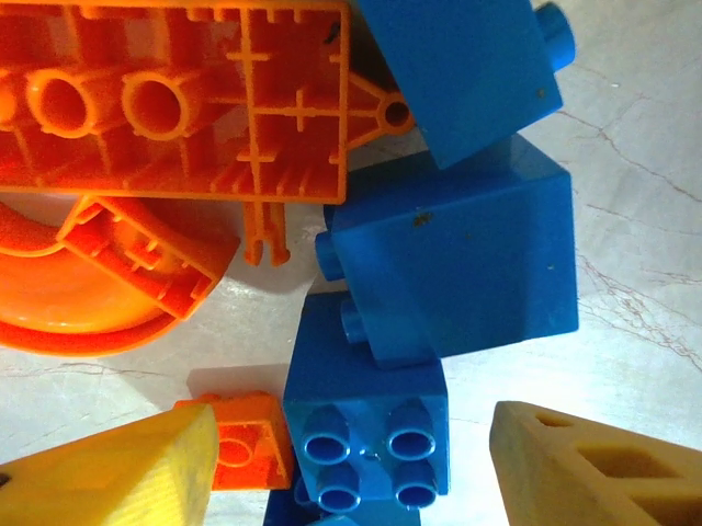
Operator: What's the distance to the blue four-stud brick located at (368, 437) from the camera position, in cm? Just the number.
Robot: 8.5
Operator: Tell me the distance between the small orange brick located at (251, 437) and the blue four-stud brick located at (368, 437). In cm, please. Just the number.
Robot: 5.8
Operator: Now find how far the surface at (256, 378) is from the surface at (369, 413). In cm, please. Just the number.
Robot: 5.9
Operator: If I'm looking through this camera, how far away is the small orange brick located at (251, 437), in cm? Just the number.
Robot: 12.9
Operator: How far is the surface at (235, 56) from where the picture was taken, in cm? Just the number.
Robot: 6.6
